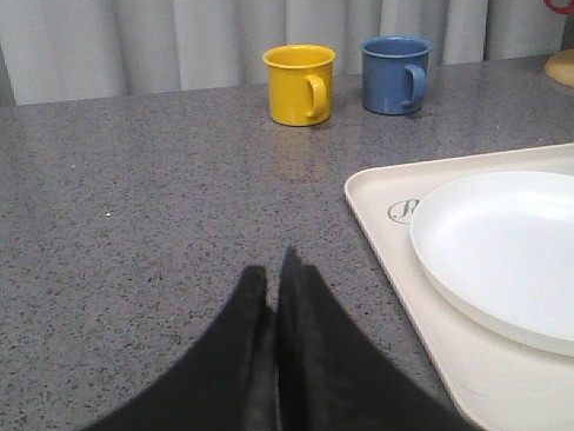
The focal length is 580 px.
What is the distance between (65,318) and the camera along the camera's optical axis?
1.203ft

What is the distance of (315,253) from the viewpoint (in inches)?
16.30

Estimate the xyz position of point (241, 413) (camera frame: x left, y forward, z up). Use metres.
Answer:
(0.005, 0.068, -0.023)

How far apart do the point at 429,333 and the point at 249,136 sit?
1.056 ft

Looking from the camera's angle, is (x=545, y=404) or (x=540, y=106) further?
(x=540, y=106)

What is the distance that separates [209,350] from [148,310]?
29.6cm

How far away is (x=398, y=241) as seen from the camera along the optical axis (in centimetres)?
42.1

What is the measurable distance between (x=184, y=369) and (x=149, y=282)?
324 mm

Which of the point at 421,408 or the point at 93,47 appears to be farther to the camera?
the point at 93,47

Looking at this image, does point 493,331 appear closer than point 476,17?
Yes

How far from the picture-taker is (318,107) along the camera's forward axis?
58.5cm

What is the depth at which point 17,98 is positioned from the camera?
0.698m

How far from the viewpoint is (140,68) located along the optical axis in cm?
71.8

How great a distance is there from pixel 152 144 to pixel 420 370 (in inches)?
14.88

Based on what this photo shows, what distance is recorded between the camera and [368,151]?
552mm

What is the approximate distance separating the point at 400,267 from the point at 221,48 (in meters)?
0.421

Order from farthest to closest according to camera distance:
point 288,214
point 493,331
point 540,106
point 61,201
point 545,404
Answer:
point 540,106, point 61,201, point 288,214, point 493,331, point 545,404

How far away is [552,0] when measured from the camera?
25.68 inches

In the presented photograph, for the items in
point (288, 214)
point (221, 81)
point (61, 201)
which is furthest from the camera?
point (221, 81)

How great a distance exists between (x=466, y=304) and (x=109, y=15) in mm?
535

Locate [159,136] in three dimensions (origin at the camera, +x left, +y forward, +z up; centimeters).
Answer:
(13.6, 60.8, 8.4)

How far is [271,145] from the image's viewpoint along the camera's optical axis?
0.575m

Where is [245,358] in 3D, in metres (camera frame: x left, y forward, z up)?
(0.006, 0.083, -0.020)
